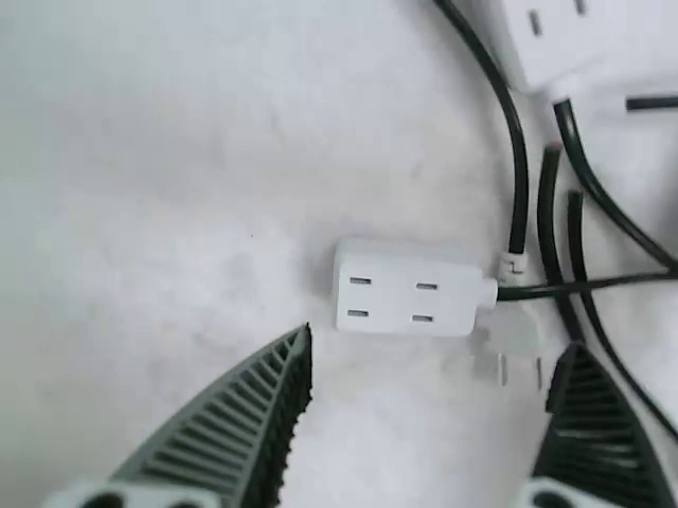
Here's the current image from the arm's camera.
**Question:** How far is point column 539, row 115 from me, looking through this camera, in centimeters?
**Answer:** 16.0 centimeters

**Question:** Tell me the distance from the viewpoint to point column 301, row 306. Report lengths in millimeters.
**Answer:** 188 millimeters

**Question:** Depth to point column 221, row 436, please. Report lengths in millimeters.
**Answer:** 89 millimeters

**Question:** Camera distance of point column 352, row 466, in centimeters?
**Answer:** 21.8 centimeters

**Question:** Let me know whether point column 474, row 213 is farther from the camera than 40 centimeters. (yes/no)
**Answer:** no

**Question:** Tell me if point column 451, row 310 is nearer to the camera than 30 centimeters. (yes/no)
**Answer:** yes

